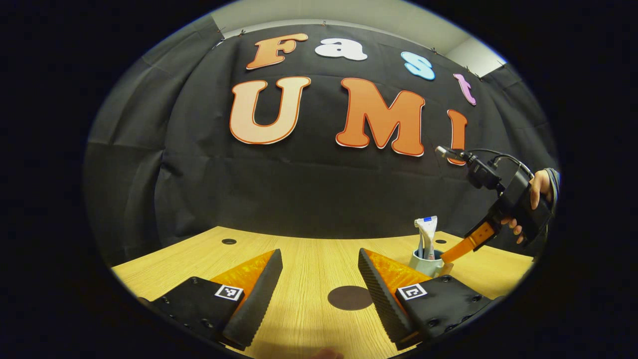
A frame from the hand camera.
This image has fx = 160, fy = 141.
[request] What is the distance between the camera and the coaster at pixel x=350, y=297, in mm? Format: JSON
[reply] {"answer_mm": 260}
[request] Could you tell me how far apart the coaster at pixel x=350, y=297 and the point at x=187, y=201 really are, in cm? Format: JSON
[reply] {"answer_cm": 67.5}
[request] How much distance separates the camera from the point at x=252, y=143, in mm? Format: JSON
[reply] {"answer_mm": 519}
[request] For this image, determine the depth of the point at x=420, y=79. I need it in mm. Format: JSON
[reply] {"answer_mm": 511}
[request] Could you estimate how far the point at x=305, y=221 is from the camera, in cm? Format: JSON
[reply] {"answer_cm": 58.7}
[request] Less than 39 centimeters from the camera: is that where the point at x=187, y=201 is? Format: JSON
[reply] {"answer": false}
